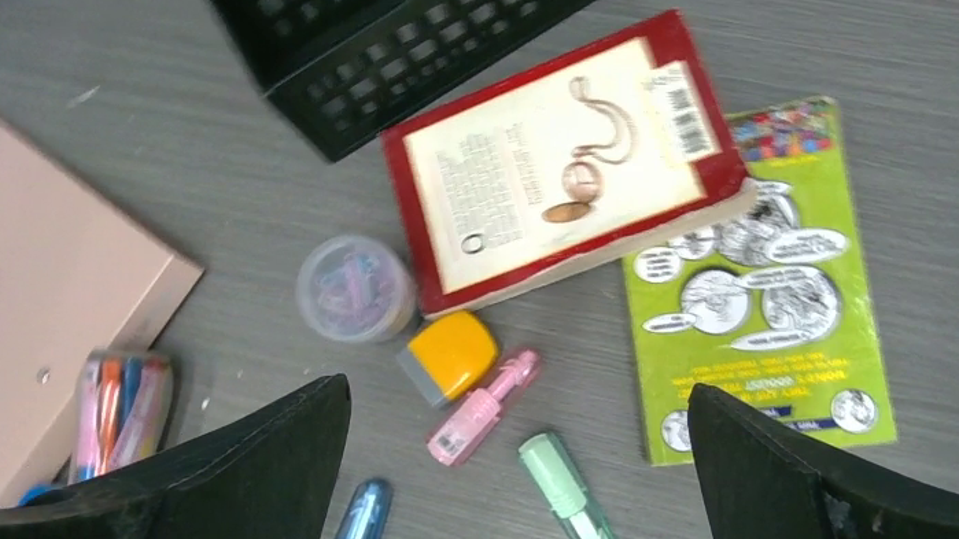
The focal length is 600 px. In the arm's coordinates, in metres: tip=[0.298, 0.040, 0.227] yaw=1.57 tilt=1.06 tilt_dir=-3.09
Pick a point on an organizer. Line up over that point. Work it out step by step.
Organizer: at (354, 58)
Where the gripper would land: (550, 415)
Error right in the image ≈ -0.103 m
Error up in the image ≈ 0.189 m
Image right, in the arm's axes = (cos(yaw), sin(yaw)) = (cos(1.57), sin(1.57)) = (0.001, 1.000)
Image up, in the arm's axes = (-sin(yaw), cos(yaw)) = (-1.000, 0.001)
Move = error right · image right + error up · image up = -0.103 · (0.001, 1.000) + 0.189 · (-1.000, 0.001) = (-0.189, -0.103) m
New position = tip + move = (0.298, 0.040) + (-0.189, -0.103) = (0.109, -0.063) m
Distance to move = √((-0.189)² + (-0.103)²) = 0.215 m
Lined up before moving (within 0.02 m)? 0.215 ≥ 0.02, so no
